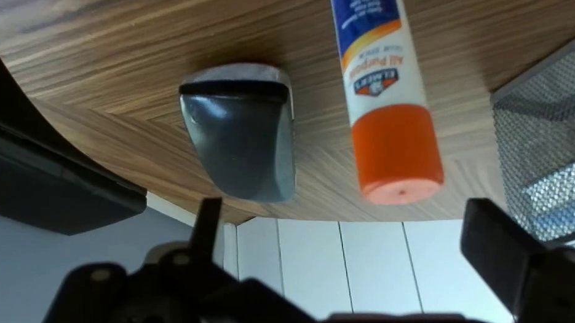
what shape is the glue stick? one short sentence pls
It's a cylinder.
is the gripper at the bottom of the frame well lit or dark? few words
Very dark, nearly silhouetted
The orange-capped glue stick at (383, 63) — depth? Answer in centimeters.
16.4
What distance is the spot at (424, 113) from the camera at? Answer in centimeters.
16.0
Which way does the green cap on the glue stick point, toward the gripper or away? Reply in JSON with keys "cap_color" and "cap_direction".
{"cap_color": "orange, not green", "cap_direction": "toward the gripper"}
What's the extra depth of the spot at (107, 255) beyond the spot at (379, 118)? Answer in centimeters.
208.4
